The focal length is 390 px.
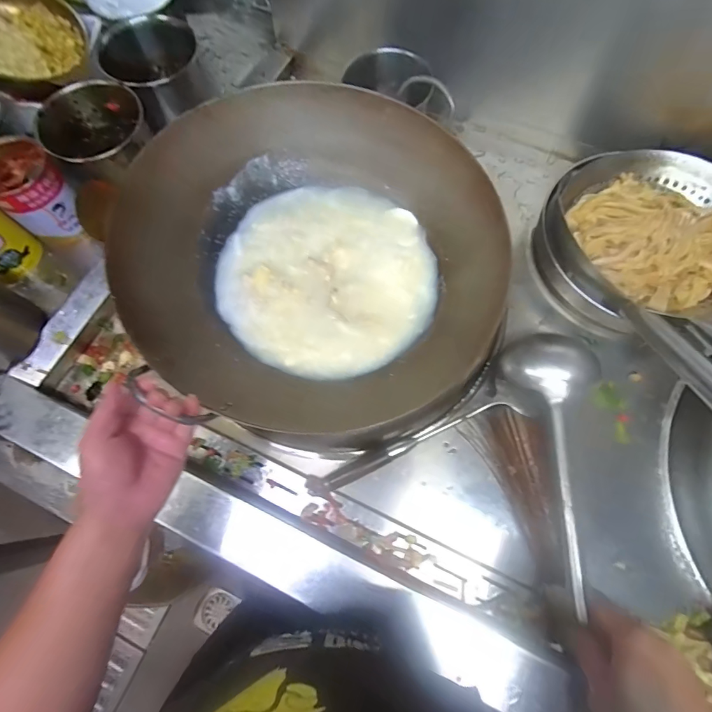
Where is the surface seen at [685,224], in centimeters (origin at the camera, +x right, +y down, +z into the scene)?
(45.4, -18.1, 53.7)

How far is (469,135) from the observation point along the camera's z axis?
71.6 cm

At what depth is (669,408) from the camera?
1.859 feet

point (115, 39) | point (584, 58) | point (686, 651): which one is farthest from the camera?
point (584, 58)

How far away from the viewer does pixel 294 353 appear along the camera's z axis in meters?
0.540

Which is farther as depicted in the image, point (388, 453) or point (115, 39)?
point (115, 39)

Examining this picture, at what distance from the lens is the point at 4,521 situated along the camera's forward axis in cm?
139.6

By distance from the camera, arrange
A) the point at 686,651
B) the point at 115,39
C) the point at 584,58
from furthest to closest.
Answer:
the point at 584,58 > the point at 115,39 > the point at 686,651

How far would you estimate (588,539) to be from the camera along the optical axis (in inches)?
21.39

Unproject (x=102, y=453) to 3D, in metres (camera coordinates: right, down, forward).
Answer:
(-0.227, 0.087, 0.348)

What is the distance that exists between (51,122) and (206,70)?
0.287 m

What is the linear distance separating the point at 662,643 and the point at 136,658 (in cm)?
130.6

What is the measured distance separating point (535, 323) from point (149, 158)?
599 millimetres

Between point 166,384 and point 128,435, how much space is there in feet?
0.201

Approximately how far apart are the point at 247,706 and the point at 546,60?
3.386 feet

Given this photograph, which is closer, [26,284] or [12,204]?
[12,204]

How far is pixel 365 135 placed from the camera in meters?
0.580

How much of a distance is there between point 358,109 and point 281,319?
32.2cm

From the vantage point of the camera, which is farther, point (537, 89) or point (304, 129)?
point (537, 89)

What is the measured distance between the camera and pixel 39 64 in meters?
0.639

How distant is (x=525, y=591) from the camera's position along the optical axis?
51.1cm

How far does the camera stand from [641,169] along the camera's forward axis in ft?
1.995

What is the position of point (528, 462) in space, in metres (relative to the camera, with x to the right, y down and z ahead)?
(0.227, 0.139, 0.511)
